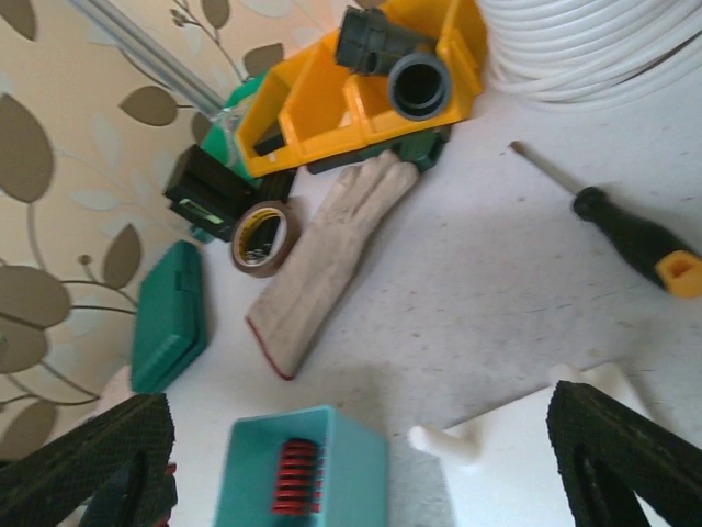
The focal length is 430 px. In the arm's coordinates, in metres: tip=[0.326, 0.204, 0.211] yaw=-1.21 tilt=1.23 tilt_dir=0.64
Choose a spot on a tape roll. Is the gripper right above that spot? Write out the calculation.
Tape roll: at (261, 268)
Going straight down, the gripper lands at: (597, 517)
Gap right in the image ≈ -0.285 m
Gap up in the image ≈ 0.282 m
Image right, in the arm's axes = (cos(yaw), sin(yaw)) = (cos(-1.21), sin(-1.21)) = (0.353, -0.936)
Image up, in the arm's axes = (-sin(yaw), cos(yaw)) = (0.936, 0.353)
Move = gap right × image right + gap up × image up = -0.285 × (0.353, -0.936) + 0.282 × (0.936, 0.353) = (0.163, 0.366) m
Goal = tip + move = (0.326, 0.204) + (0.163, 0.366) = (0.489, 0.570) m
Length of the move = √(0.163² + 0.366²) = 0.401 m
Lined up (within 0.02 m)? 0.401 ≥ 0.02, so no
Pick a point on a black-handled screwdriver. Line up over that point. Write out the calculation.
Black-handled screwdriver: at (647, 246)
Going straight down, the gripper lands at: (597, 517)
Gap right in the image ≈ 0.076 m
Gap up in the image ≈ 0.125 m
Image right, in the arm's axes = (cos(yaw), sin(yaw)) = (cos(-1.21), sin(-1.21)) = (0.353, -0.936)
Image up, in the arm's axes = (-sin(yaw), cos(yaw)) = (0.936, 0.353)
Move = gap right × image right + gap up × image up = 0.076 × (0.353, -0.936) + 0.125 × (0.936, 0.353) = (0.144, -0.027) m
Goal = tip + move = (0.326, 0.204) + (0.144, -0.027) = (0.470, 0.177) m
Length of the move = √(0.144² + (-0.027)²) = 0.147 m
Lined up before moving (within 0.02 m)? 0.147 ≥ 0.02, so no
